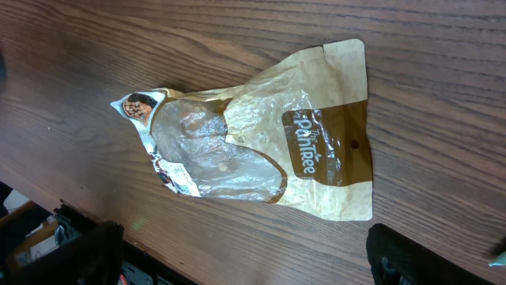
[request] Give me the depth of the brown label at pixel (327, 142).
[1] 7.8 in [2] 2.4 in [3] 4.4 in [4] 13.9 in
[reply] 1
[request] Width of the brown label at pixel (327, 142) greater than 4 in?
[1] No [2] Yes
[reply] 1
